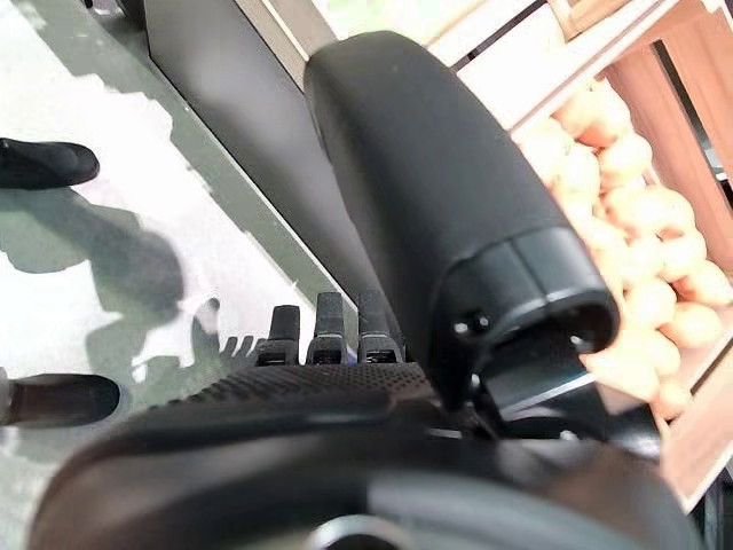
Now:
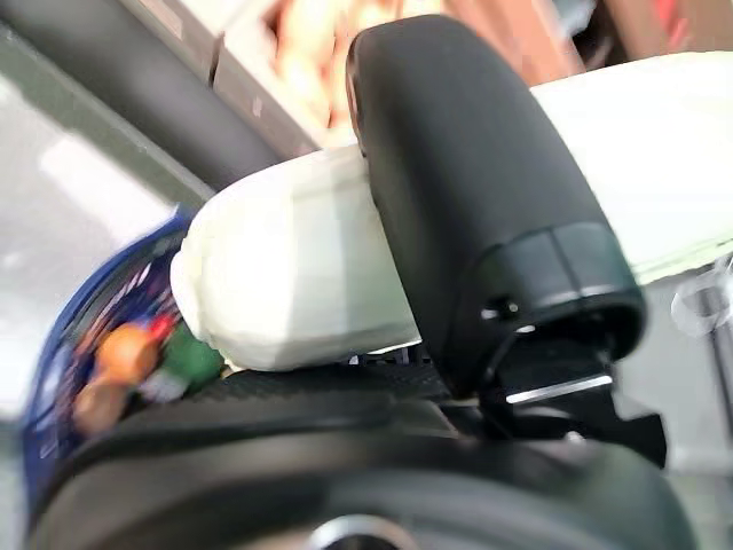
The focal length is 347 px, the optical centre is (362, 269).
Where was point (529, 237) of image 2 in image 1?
moved
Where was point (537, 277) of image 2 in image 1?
moved
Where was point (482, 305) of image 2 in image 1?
on the gripper
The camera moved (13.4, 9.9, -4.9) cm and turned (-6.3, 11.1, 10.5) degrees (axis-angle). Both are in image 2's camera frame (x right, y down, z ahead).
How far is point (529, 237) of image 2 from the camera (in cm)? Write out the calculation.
In image 1: it moved, so can't triangulate
Depth by eye ≈ 4.6 cm
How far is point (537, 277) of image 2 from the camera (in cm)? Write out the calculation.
In image 1: it moved, so can't triangulate
Depth by eye ≈ 4.5 cm
